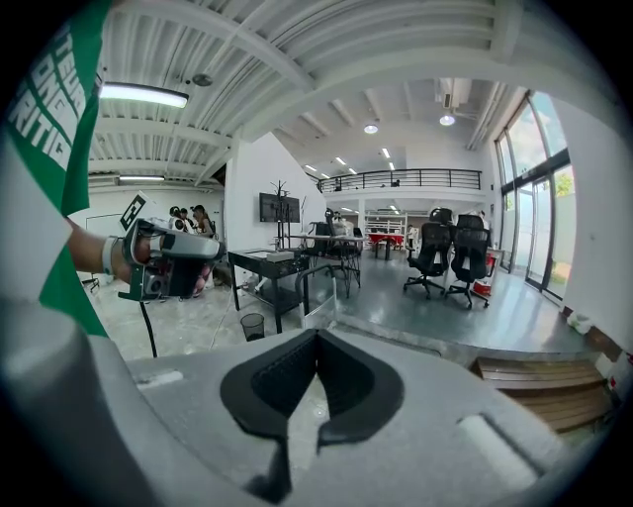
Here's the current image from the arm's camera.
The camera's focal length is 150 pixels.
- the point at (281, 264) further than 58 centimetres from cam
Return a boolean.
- True
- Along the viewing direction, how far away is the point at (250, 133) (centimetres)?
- 179.7 centimetres
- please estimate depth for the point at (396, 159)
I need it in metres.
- 6.489 metres
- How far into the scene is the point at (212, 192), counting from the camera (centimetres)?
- 455.5 centimetres
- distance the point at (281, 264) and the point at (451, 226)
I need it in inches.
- 81.5 inches
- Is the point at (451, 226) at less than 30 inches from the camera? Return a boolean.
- False
